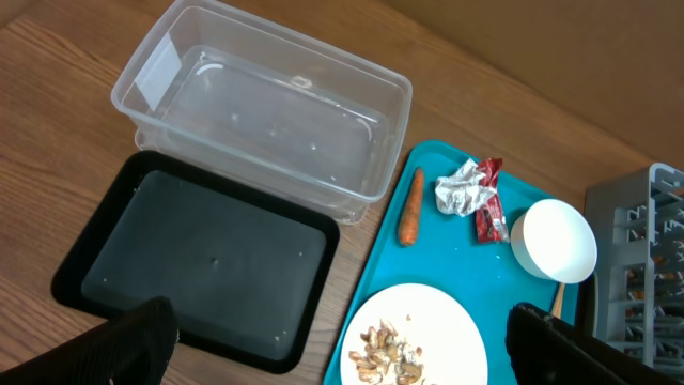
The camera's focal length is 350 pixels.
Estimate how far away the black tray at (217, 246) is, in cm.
39.8
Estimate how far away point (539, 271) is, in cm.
47.4
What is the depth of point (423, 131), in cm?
56.1
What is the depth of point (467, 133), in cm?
58.0
